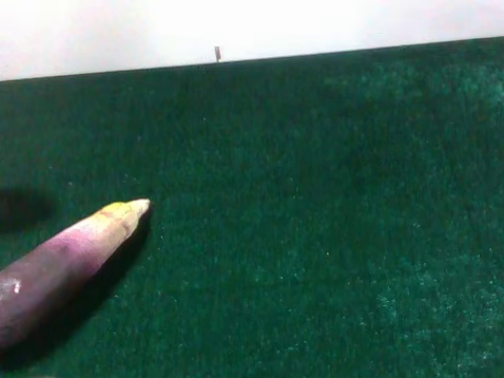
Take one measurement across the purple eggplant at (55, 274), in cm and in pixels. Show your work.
Real size ≈ 4.4 cm
Edges: (36, 247), (72, 298)
Size in pixels = √((72 - 36)² + (298 - 247)²) = 62 px
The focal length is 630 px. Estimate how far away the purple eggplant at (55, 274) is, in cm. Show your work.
Depth = focal length · real size / size in pixels = 630 · 4.4 / 62 = 44.7 cm
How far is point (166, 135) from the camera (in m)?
0.60
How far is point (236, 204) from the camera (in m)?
0.53
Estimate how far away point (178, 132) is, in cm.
60.0
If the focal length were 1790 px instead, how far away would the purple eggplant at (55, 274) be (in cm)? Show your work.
Depth = focal length · real size / size in pixels = 1790 · 4.4 / 62 = 127.0 cm
